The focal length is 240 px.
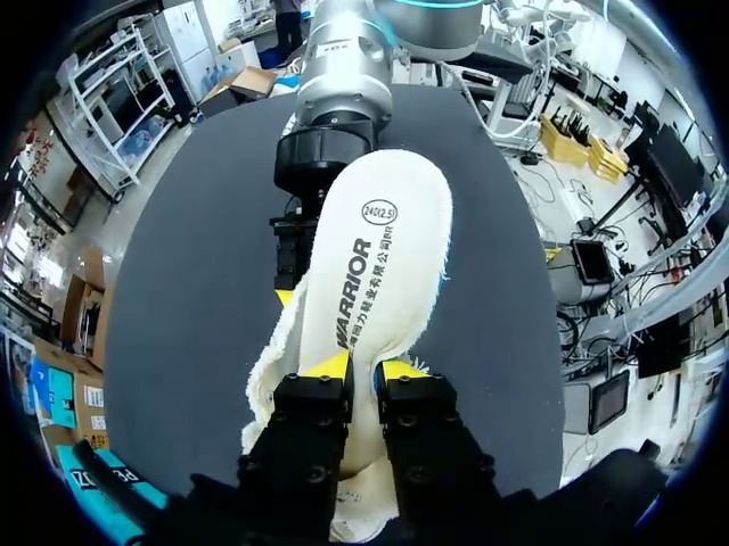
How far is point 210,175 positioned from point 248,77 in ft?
3.598

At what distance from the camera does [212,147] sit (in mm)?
383

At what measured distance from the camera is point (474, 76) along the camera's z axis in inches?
55.17

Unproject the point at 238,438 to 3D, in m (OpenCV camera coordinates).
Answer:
(-0.132, 0.177, 0.175)

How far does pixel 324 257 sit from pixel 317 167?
6.6 centimetres

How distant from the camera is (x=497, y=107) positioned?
0.989m

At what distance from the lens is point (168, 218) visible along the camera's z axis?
30.8 centimetres

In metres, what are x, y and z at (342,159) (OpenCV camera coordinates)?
(-0.014, -0.064, 0.132)

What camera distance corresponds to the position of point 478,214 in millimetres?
270

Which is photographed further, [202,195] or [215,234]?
[202,195]

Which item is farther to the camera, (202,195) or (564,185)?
(564,185)

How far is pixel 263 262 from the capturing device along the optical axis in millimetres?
258

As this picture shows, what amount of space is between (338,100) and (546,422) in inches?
14.85

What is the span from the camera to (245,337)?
222 mm

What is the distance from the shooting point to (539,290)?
0.741 ft

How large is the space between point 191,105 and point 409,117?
3.747 metres

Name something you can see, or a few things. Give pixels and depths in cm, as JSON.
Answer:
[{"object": "insole", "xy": [382, 250], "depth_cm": 9.1}]
